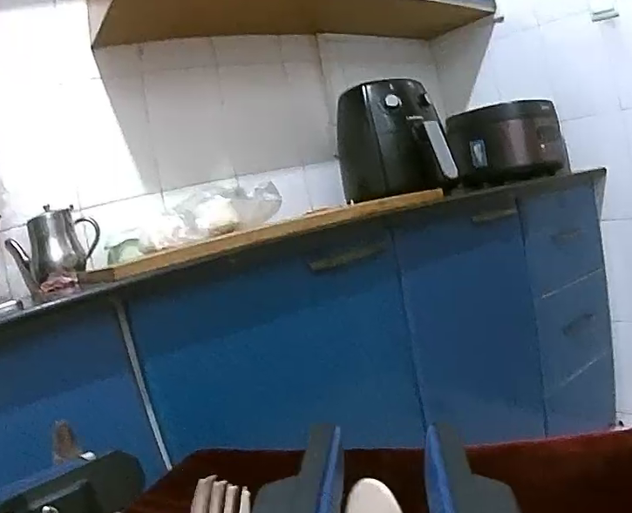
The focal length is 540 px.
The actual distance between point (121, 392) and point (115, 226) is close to 58.4 centimeters.
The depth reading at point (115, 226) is 115.1 centimeters.
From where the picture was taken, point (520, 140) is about 125.9 centimeters away.
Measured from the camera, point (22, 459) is 57.5 centimeters away.
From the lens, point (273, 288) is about 78.9 centimeters away.
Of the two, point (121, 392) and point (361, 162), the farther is point (361, 162).
